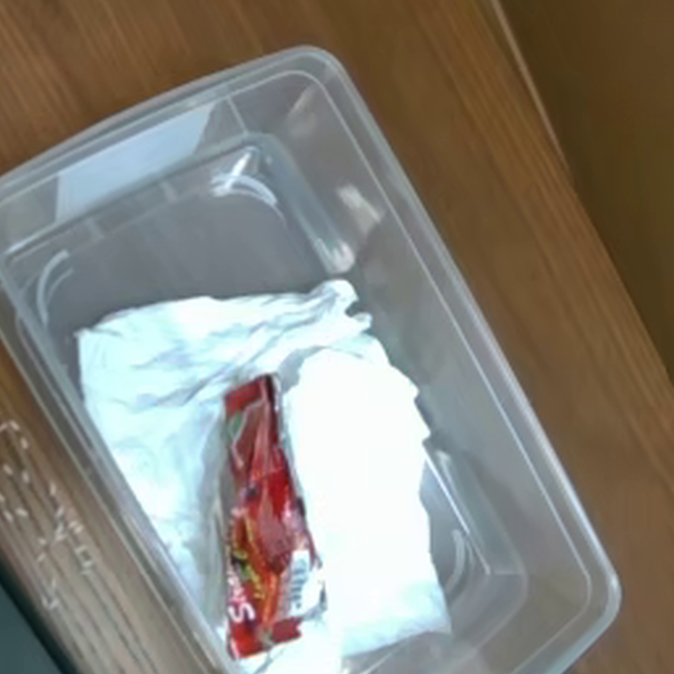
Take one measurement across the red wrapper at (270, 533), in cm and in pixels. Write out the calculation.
Real span ≈ 12.9 cm
Endpoints: (263, 379), (276, 643)
Span in the image = √((276 - 263)² + (643 - 379)²) = 264 px
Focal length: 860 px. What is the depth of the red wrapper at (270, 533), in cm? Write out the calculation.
Distance = focal length · real span / span in the image = 860 · 12.9 / 264 = 42.0 cm
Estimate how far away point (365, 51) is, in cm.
51.8
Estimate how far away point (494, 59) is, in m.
0.549
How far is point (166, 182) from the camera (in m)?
0.459
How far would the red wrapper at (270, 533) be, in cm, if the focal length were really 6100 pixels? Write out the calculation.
Distance = focal length · real span / span in the image = 6100 · 12.9 / 264 = 298.1 cm
